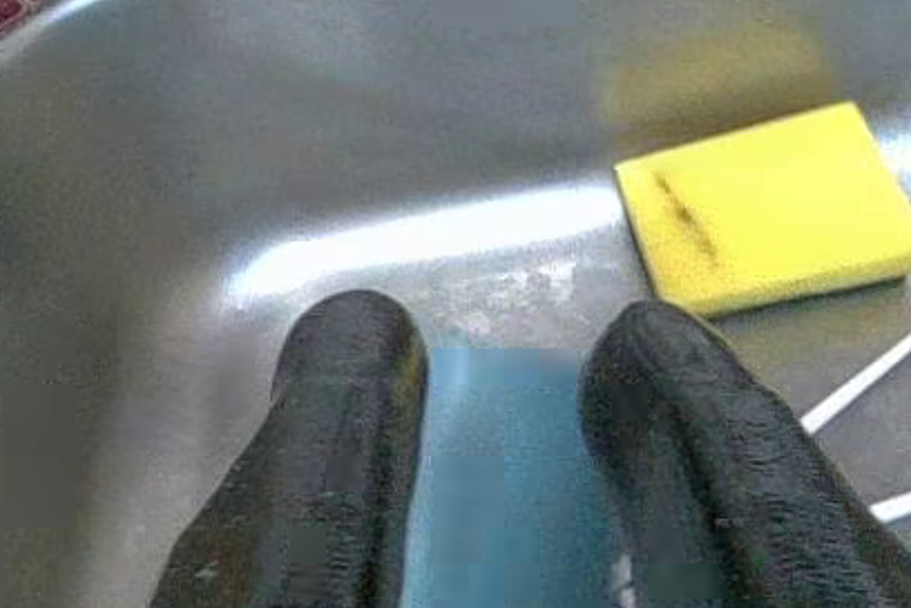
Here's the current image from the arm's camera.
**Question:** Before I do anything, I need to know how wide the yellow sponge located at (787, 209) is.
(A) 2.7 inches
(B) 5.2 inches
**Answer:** A

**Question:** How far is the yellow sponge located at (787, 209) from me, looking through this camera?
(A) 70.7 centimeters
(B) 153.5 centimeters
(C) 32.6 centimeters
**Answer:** C

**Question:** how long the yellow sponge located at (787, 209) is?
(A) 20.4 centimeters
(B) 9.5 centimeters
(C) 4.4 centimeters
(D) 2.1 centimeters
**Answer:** B

